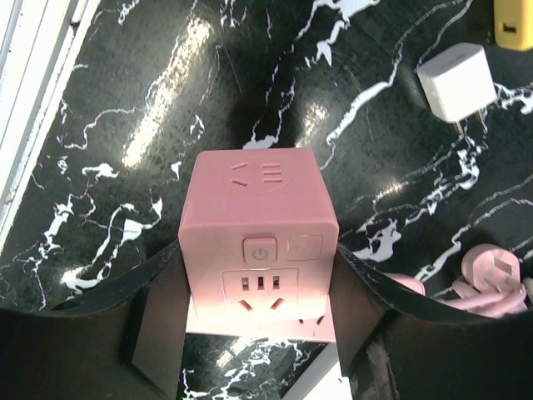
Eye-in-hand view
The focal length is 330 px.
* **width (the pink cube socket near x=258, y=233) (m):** 0.058
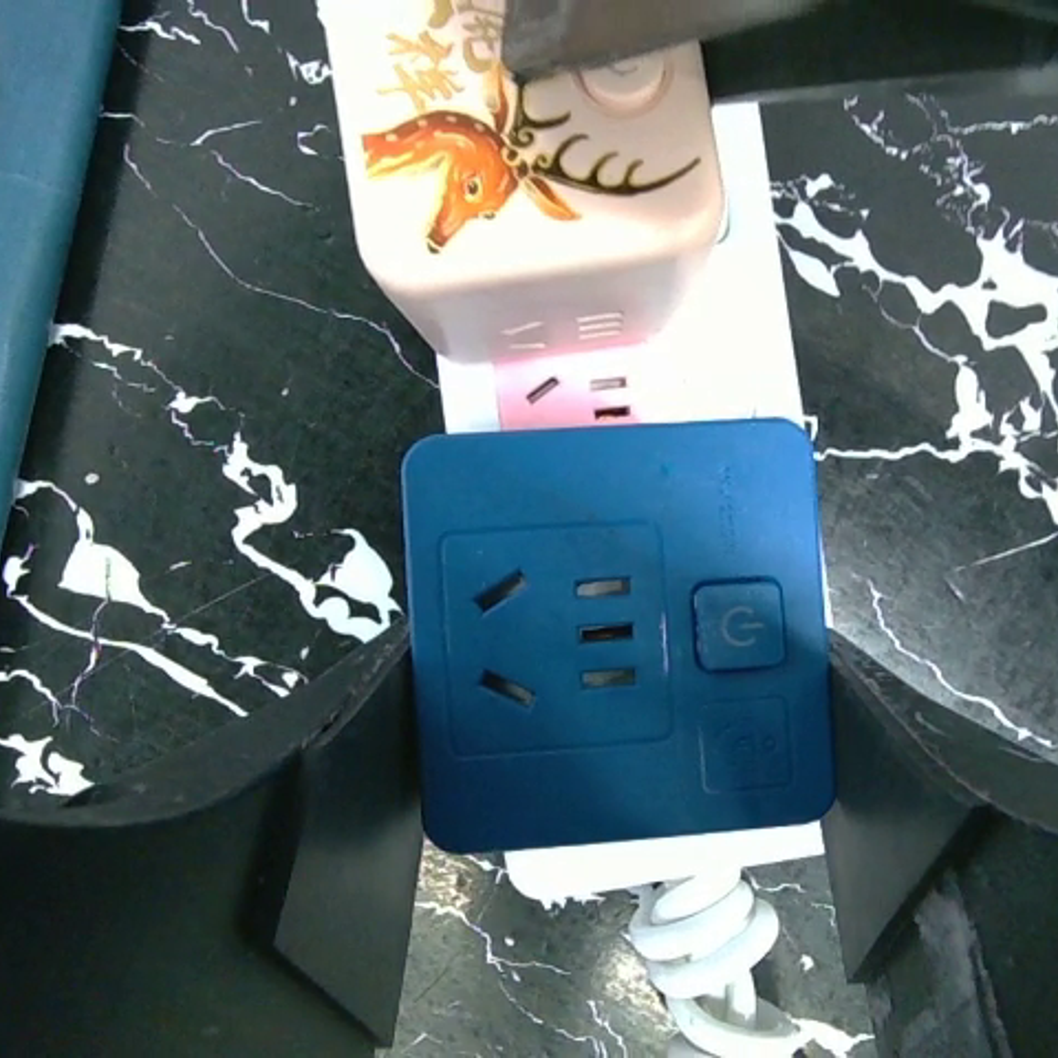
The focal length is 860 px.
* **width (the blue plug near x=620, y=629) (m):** 0.057
